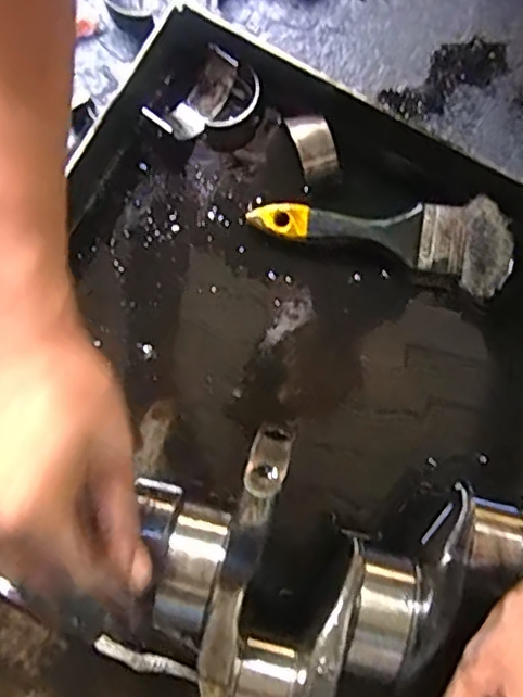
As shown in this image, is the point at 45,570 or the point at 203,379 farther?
the point at 203,379

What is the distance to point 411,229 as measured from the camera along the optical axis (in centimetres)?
44.5

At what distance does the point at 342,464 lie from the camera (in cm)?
53.0

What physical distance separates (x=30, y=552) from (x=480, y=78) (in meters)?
0.434

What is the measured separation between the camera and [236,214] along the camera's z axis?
18.41 inches

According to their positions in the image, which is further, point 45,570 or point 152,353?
point 152,353

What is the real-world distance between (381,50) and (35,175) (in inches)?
12.53

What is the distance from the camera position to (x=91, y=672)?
43.6 centimetres

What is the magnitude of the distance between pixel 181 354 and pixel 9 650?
0.216m

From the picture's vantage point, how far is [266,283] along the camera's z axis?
0.458m

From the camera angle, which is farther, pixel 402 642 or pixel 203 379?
pixel 203 379

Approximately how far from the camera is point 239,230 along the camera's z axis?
1.524ft

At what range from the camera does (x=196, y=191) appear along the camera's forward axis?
1.551 ft

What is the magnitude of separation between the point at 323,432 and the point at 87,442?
27.2 centimetres

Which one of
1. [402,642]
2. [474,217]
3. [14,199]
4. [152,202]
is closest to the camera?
[14,199]

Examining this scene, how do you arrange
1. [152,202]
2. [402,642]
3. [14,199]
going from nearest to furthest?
[14,199] < [402,642] < [152,202]

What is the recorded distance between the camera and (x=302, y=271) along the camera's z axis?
1.493 feet

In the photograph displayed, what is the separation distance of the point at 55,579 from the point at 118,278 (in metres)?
0.226

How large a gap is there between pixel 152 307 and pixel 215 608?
211 mm

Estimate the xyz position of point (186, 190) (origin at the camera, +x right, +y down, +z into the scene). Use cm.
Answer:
(-5.3, -11.3, 47.4)

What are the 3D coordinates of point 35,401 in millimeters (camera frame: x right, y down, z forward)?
(-95, 22, 287)

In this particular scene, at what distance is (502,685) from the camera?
29.0cm

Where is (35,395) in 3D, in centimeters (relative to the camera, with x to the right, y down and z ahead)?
(-9.5, 1.9, 28.8)
